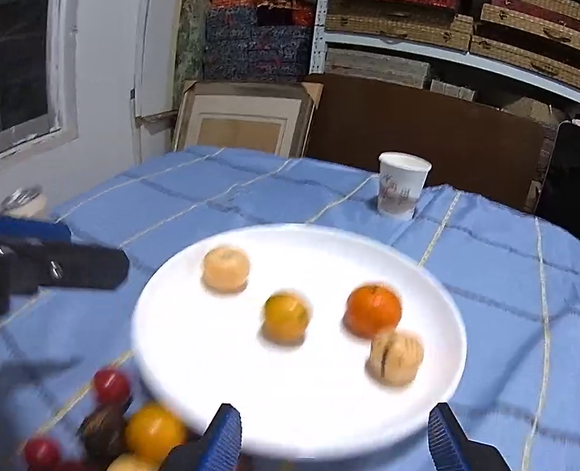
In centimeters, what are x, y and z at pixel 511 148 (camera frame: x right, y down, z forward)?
(73.6, -33.5, 111.3)

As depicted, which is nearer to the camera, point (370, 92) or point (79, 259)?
point (79, 259)

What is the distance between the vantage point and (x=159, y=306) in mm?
286

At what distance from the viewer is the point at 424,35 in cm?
113.9

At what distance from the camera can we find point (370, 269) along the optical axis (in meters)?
0.36

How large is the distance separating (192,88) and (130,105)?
0.958 ft

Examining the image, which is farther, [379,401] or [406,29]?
[406,29]

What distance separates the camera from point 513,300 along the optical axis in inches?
14.41

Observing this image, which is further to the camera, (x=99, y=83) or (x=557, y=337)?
(x=99, y=83)

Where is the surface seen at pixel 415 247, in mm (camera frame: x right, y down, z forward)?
(158, 12, 458)

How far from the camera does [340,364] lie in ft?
0.88

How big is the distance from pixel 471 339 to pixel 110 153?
5.099ft

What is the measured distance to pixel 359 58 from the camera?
1330 millimetres

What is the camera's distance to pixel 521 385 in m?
0.24

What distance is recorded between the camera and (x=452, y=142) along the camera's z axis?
1.21 meters

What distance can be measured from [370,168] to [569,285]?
3.342 ft

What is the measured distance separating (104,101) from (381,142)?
110.9cm

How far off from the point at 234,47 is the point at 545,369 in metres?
1.73

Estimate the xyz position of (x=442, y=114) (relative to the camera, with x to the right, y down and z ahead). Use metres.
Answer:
(0.515, -0.448, 1.204)

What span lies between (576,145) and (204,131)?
142.0 centimetres

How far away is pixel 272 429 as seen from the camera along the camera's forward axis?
0.21 m

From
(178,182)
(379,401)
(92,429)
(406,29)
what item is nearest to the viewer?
(92,429)

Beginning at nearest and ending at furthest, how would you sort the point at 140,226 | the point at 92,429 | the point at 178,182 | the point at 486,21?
the point at 92,429 → the point at 140,226 → the point at 178,182 → the point at 486,21
